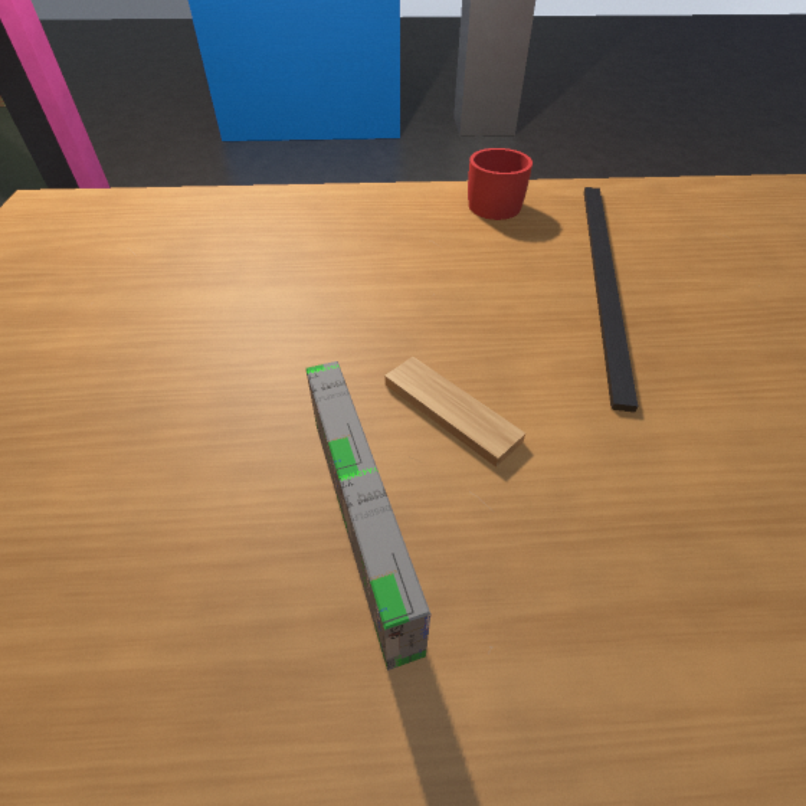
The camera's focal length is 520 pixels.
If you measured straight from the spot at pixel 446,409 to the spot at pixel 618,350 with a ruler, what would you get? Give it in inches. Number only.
5
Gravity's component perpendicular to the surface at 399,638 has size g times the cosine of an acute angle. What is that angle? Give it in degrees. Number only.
90
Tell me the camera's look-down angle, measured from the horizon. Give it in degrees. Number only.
48
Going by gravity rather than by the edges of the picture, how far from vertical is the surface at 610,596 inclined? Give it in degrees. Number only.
90
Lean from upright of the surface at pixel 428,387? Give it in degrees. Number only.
90
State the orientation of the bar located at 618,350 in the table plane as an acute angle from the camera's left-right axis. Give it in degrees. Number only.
80
